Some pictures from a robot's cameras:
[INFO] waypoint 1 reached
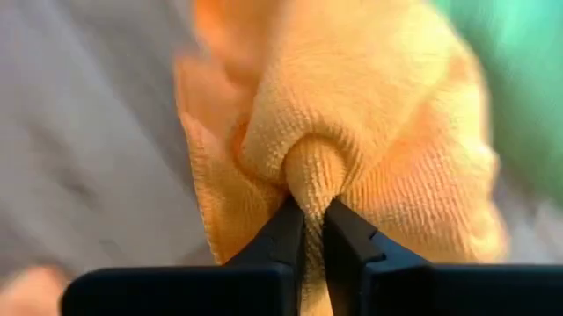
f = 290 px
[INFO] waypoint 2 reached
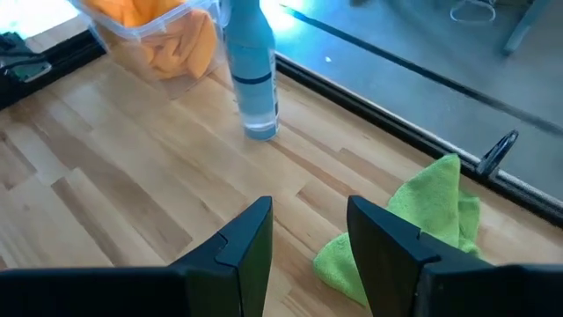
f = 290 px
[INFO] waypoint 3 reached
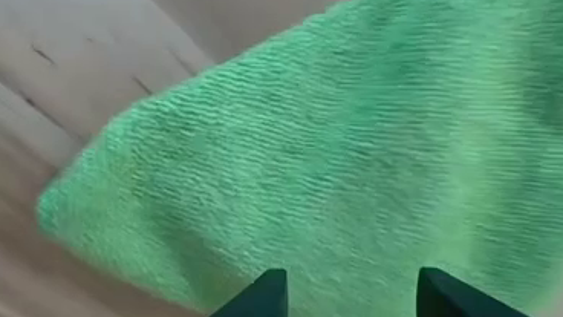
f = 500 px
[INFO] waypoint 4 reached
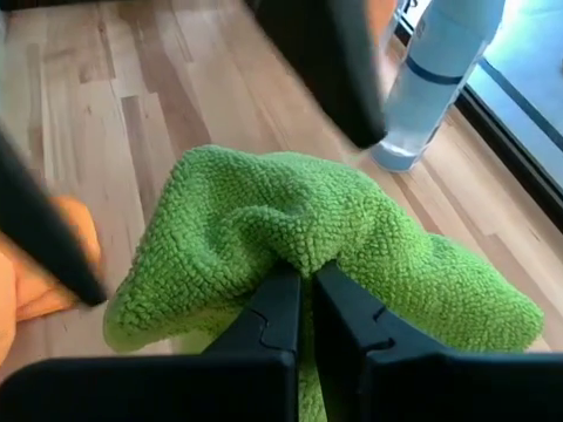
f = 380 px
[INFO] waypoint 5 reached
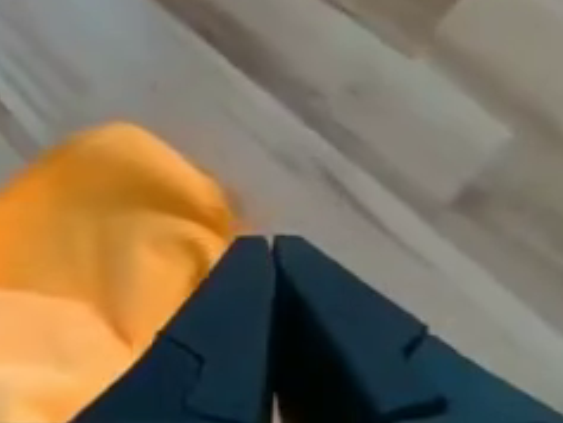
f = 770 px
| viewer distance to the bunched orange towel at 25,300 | 30.8 centimeters |
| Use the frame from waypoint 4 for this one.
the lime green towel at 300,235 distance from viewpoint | 9.8 centimeters |
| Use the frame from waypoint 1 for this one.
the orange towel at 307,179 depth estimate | 9.1 centimeters |
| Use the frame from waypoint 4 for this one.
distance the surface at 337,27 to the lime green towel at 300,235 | 5.0 centimeters |
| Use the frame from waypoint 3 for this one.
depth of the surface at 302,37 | 15.0 centimeters |
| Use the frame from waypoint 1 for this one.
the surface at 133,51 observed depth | 16.2 centimeters |
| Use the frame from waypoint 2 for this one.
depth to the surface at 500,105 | 166.6 centimeters |
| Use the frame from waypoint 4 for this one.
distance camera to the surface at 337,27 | 8.6 centimeters |
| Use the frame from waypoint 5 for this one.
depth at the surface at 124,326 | 29.9 centimeters |
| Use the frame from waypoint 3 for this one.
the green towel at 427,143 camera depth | 14.1 centimeters |
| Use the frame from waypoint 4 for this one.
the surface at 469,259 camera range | 12.0 centimeters |
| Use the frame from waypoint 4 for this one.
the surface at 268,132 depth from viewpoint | 44.8 centimeters |
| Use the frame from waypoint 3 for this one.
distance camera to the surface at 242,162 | 14.4 centimeters |
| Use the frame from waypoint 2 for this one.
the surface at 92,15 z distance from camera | 42.7 centimeters |
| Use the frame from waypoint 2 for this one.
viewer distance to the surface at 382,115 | 47.8 centimeters |
